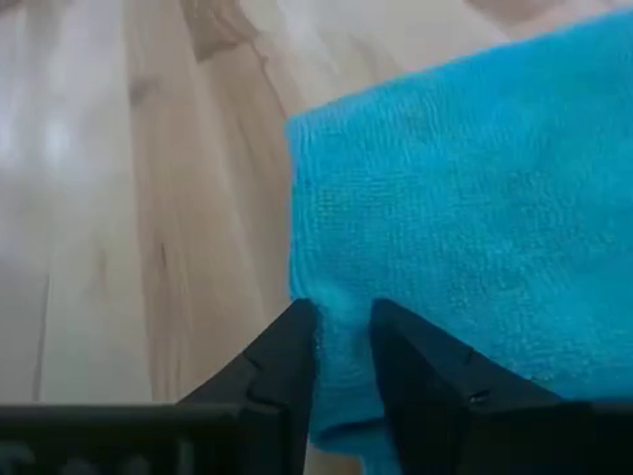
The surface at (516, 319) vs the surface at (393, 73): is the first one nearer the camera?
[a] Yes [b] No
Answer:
a
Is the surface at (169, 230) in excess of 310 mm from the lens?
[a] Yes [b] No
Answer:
b
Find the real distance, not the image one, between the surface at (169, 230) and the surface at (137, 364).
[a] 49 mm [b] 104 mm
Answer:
a
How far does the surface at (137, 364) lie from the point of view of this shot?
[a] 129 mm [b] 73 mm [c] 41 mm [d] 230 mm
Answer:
a
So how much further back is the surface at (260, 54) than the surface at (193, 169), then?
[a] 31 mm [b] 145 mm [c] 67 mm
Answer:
a
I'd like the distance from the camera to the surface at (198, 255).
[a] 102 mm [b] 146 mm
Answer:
b
